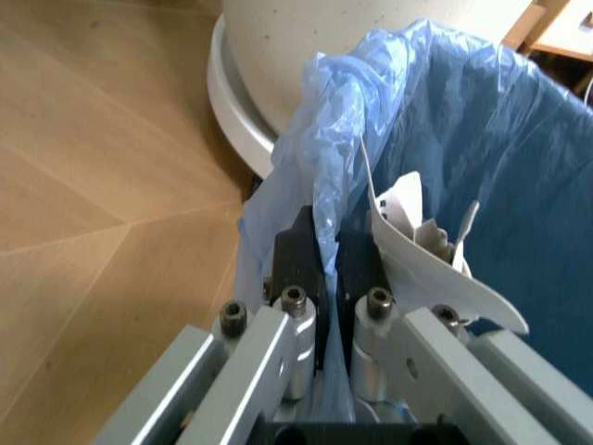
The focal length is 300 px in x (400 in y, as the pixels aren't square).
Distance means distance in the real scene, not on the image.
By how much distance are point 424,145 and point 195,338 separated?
0.166m

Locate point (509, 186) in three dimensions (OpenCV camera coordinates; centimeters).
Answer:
(14.6, -1.9, 20.2)

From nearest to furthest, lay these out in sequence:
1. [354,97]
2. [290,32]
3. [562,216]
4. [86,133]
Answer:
[354,97], [562,216], [290,32], [86,133]

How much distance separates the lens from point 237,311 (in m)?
0.094

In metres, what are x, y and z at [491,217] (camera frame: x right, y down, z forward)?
(0.143, -0.004, 0.215)

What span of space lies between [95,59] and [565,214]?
0.664 m

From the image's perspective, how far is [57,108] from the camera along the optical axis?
1.530ft

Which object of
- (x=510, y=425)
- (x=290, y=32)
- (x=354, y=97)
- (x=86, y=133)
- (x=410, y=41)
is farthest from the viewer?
(x=86, y=133)

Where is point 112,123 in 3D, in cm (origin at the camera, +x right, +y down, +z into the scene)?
(-29.7, -12.4, 49.0)

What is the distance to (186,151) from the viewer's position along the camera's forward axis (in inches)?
20.56

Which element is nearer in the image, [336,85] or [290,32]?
[336,85]

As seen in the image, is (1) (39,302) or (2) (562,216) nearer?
(2) (562,216)

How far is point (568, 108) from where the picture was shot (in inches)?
6.70

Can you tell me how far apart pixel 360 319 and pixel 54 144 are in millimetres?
524

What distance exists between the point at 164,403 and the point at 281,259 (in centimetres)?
5.0

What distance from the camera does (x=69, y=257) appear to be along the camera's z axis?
38.5 cm

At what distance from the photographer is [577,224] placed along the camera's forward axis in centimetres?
18.8

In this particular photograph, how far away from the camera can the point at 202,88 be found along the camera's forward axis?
1.972 feet

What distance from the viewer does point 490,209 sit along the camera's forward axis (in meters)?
0.212

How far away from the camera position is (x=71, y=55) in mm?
519

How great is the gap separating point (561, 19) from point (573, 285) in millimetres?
1095

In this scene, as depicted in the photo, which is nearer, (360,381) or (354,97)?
(360,381)

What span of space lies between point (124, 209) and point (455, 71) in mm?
437
